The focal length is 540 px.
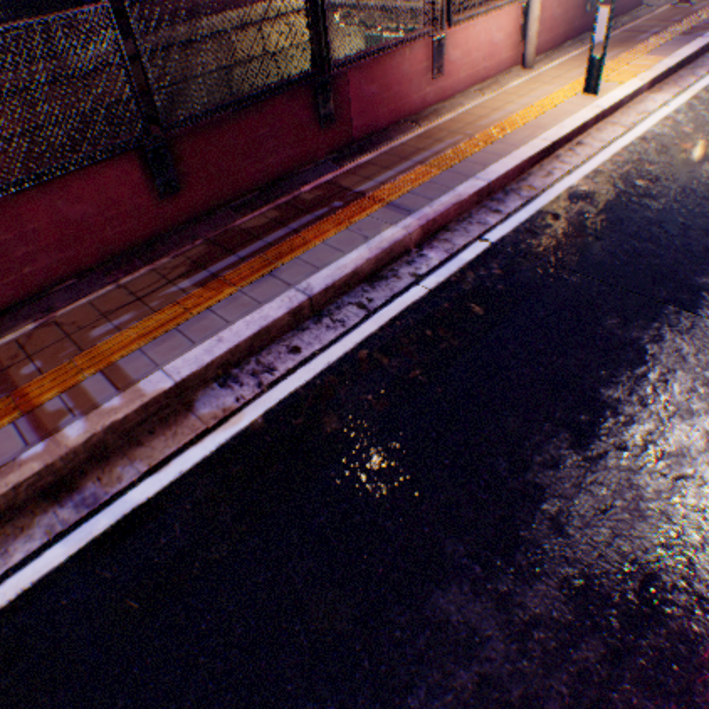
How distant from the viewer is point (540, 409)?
153 inches

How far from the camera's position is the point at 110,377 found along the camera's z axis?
13.7 ft

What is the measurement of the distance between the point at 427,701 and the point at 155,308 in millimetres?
3657

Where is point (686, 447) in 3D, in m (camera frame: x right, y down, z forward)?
(2.09, 0.57, 3.56)

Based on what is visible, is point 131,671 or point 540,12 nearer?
point 131,671

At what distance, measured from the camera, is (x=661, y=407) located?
150 inches

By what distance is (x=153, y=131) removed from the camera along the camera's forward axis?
542cm

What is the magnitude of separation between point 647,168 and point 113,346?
6241 mm

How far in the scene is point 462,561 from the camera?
3131 millimetres

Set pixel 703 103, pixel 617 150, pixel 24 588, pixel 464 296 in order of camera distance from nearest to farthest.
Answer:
pixel 24 588
pixel 464 296
pixel 617 150
pixel 703 103

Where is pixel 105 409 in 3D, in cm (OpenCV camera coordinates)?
(-184, 39, 392)

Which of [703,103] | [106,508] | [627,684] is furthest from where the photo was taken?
[703,103]

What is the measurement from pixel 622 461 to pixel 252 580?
2372mm

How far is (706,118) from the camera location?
7355 mm

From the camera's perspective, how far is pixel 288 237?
5.53m

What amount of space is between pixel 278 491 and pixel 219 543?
47cm

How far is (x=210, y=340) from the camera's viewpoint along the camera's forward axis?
4.40 metres

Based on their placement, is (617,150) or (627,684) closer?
(627,684)

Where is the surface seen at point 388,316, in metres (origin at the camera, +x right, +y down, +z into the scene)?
(0.29, -0.35, 4.77)

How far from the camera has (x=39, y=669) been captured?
9.42ft

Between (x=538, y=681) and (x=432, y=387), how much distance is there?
6.34 ft

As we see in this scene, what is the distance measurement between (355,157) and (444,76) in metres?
2.33

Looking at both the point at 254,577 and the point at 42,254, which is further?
the point at 42,254
